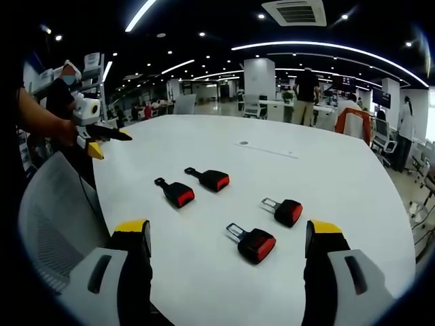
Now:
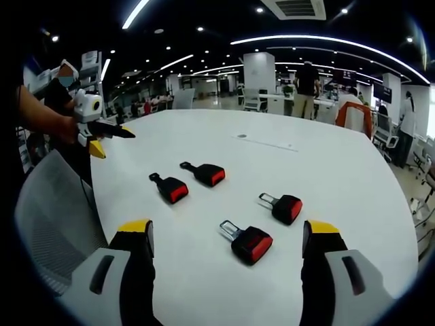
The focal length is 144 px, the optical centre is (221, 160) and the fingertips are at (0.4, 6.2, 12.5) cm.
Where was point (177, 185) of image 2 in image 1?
[183, 190]
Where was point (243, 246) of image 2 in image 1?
[249, 247]
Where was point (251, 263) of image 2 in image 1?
[256, 262]
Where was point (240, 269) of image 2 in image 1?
[245, 268]
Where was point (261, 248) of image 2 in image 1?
[265, 248]
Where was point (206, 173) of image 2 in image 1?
[211, 179]
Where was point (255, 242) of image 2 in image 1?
[260, 242]
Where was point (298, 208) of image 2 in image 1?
[298, 212]
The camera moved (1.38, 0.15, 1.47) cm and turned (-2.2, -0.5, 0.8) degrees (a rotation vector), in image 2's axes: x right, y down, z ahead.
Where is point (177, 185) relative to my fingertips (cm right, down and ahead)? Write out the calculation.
Same point in image 1: (183, 190)
Lens distortion: small
With the camera's turn undone = (183, 190) rotated by (2.2, 0.5, -0.8) degrees = (185, 185)
Parallax in x = 185 − 177 = 8 px, too small to triangulate
Estimated depth ≈ 30.0 cm
Right of the camera ≈ -9.8 cm
Down from the camera ≈ 5.6 cm
Offset = (right, down, depth) − fingertips = (-9.8, 5.6, 30.0) − (0.4, 6.2, 12.5) = (-10.2, -0.6, 17.5) cm
Between the fingers? no
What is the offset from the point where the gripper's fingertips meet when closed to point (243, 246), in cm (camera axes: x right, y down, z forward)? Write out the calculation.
Same point in image 1: (249, 247)
Lens distortion: too large to triangulate
Estimated depth ≈ 16.9 cm
Right of the camera ≈ 2.9 cm
Down from the camera ≈ 11.8 cm
Offset = (right, down, depth) − fingertips = (2.9, 11.8, 16.9) − (0.4, 6.2, 12.5) = (2.5, 5.6, 4.4) cm
Between the fingers? no
